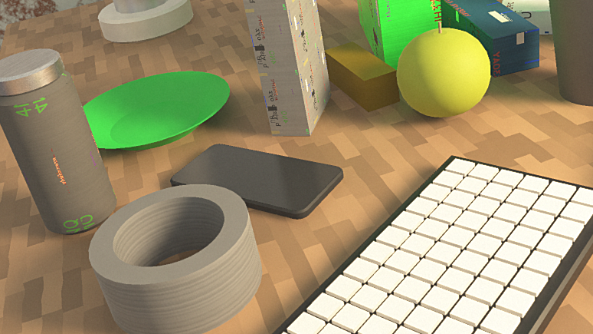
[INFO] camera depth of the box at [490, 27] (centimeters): 67.5
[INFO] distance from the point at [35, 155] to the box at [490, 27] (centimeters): 43.9
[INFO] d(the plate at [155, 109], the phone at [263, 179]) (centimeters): 22.2
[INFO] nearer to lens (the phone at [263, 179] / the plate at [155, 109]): phone
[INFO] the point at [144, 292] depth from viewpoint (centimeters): 41.8
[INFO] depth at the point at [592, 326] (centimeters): 38.9
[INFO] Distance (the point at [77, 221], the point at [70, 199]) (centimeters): 2.1
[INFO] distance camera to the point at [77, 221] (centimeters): 55.0
